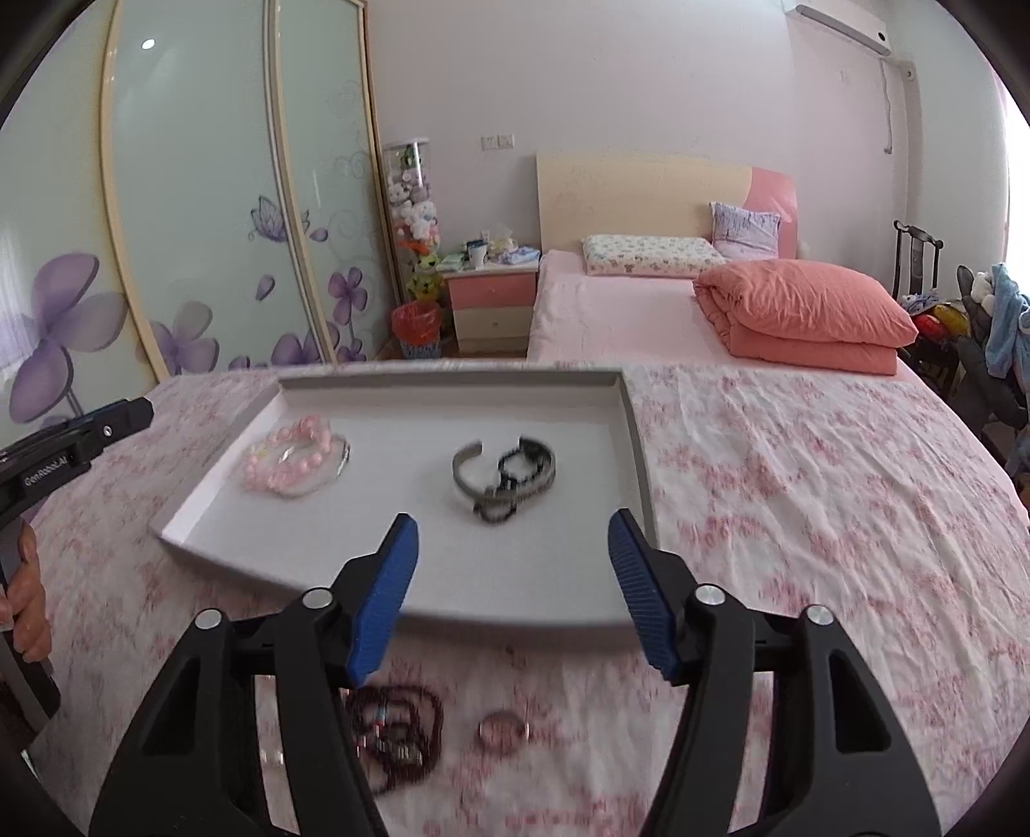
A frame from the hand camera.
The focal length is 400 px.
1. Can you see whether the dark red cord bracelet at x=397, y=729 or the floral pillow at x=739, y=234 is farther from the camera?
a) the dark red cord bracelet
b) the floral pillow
b
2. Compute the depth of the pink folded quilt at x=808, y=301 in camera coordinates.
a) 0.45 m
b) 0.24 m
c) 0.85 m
c
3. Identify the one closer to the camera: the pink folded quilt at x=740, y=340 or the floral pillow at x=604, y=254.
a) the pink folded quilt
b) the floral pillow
a
